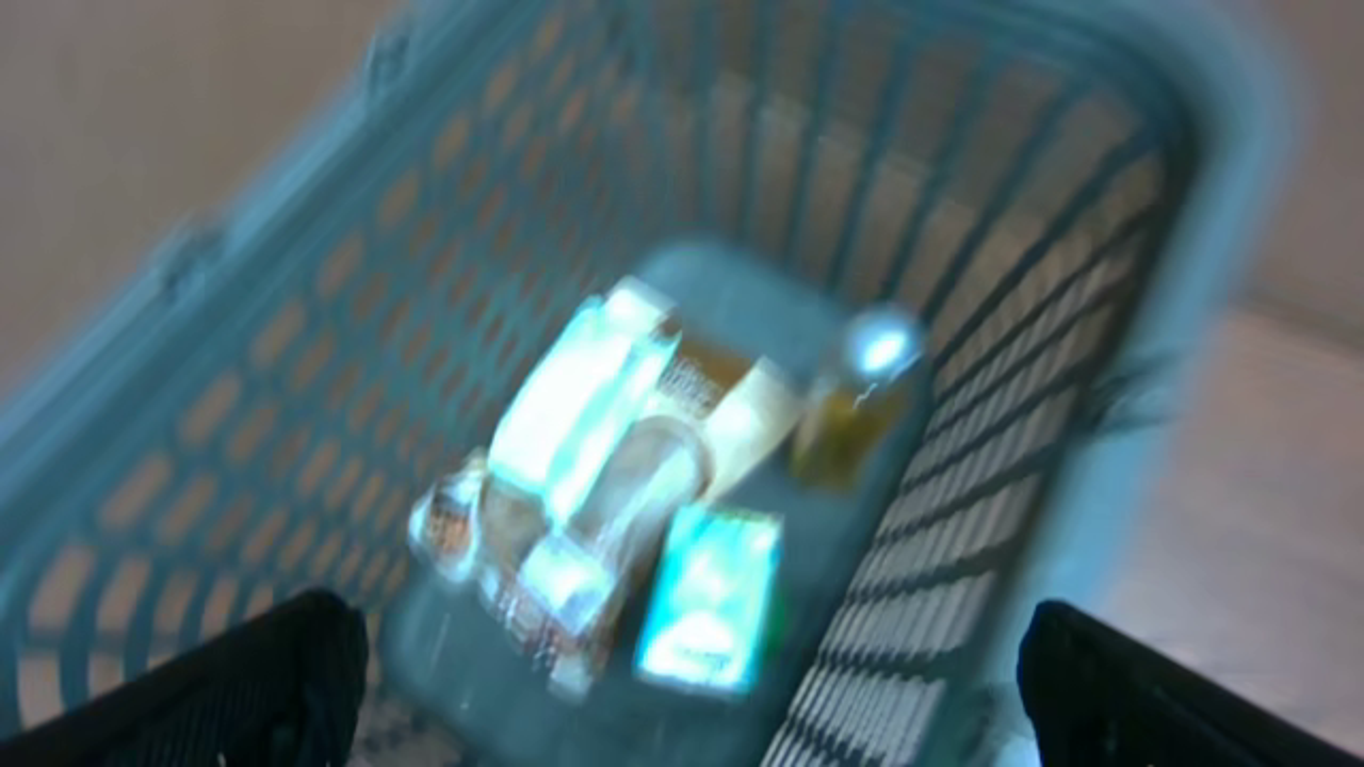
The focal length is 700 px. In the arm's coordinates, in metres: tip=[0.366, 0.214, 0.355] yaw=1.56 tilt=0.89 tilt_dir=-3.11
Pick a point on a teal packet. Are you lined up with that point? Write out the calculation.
Teal packet: pixel (697, 653)
Spot straight below the gripper: (701, 678)
Gap right in the image ≈ -0.001 m
Gap up in the image ≈ 0.010 m
Image right, in the arm's axes = (cos(yaw), sin(yaw)) = (cos(1.56), sin(1.56)) = (0.011, 1.000)
Image up, in the arm's axes = (-sin(yaw), cos(yaw)) = (-1.000, 0.011)
Move = gap right × image right + gap up × image up = -0.001 × (0.011, 1.000) + 0.010 × (-1.000, 0.011) = (-0.010, -0.001) m
New position = tip + move = (0.366, 0.214) + (-0.010, -0.001) = (0.356, 0.213) m
Length of the move = √((-0.010)² + (-0.001)²) = 0.010 m
Lined up (within 0.02 m)? 0.010 < 0.02, so yes
